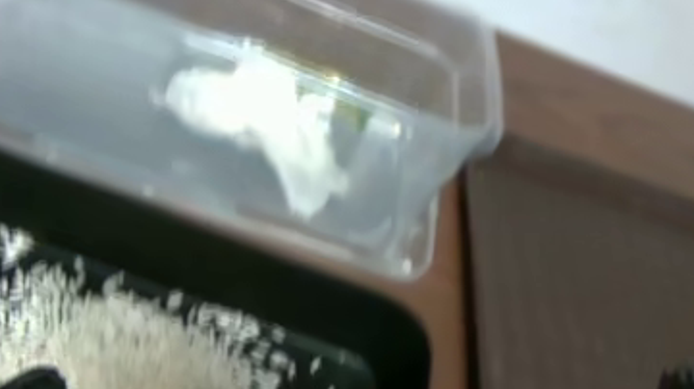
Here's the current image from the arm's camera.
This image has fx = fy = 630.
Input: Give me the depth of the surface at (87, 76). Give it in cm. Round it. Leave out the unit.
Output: 29
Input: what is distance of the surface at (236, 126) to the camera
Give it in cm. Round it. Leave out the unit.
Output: 29
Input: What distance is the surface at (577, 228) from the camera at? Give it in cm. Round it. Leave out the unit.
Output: 43
